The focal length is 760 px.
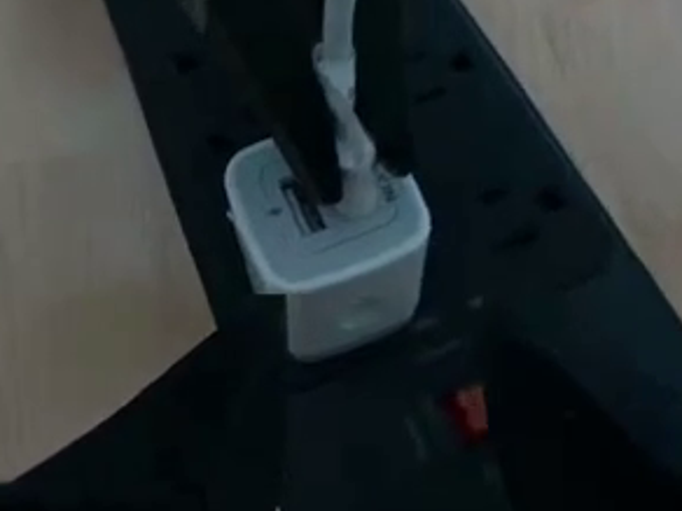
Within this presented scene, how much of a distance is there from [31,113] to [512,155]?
0.148 m

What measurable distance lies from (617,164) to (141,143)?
0.142 m

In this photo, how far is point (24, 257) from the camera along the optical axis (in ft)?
0.693

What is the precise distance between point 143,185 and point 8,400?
69 millimetres

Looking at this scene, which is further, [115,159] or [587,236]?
[115,159]

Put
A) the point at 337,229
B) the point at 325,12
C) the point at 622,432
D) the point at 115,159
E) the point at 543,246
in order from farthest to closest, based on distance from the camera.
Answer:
the point at 115,159 > the point at 543,246 > the point at 337,229 > the point at 325,12 > the point at 622,432

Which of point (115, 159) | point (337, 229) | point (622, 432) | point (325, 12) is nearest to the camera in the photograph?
point (622, 432)

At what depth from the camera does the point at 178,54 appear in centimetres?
22.0

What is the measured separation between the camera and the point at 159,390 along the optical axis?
7.4 cm

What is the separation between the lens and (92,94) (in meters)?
0.237

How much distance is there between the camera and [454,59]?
219mm

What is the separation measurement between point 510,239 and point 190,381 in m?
0.132

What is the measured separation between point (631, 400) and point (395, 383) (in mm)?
108

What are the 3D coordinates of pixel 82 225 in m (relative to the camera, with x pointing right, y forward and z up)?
(-0.074, 0.216, 0.009)

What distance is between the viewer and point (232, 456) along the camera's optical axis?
0.214 ft

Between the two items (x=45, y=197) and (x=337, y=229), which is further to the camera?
(x=45, y=197)

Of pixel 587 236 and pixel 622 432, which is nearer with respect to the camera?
pixel 622 432

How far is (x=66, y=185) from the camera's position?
8.73 inches

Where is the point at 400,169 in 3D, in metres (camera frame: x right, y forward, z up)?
(0.012, 0.153, 0.017)

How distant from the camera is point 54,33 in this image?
249mm

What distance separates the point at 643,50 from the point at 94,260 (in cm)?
18.3

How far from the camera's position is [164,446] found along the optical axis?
2.50 inches

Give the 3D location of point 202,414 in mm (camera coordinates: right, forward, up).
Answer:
(-13, 69, -14)
